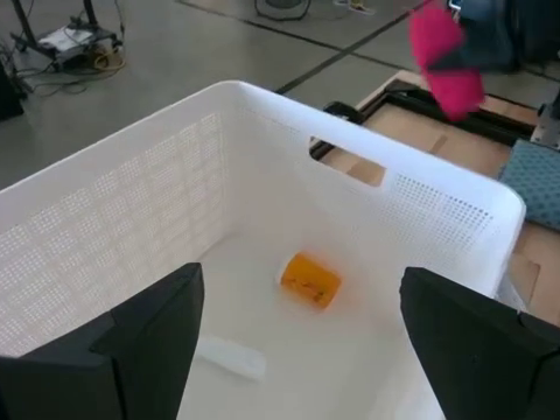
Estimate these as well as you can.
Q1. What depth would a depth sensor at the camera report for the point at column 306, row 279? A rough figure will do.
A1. 447 millimeters

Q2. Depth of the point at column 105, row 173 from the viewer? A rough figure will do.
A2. 306 millimeters

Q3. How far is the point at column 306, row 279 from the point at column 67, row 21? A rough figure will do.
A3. 3538 millimeters

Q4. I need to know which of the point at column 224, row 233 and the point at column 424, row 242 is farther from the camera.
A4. the point at column 224, row 233

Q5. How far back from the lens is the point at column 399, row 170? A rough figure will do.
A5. 323 millimeters

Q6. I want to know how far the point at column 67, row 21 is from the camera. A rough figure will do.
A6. 3033 millimeters

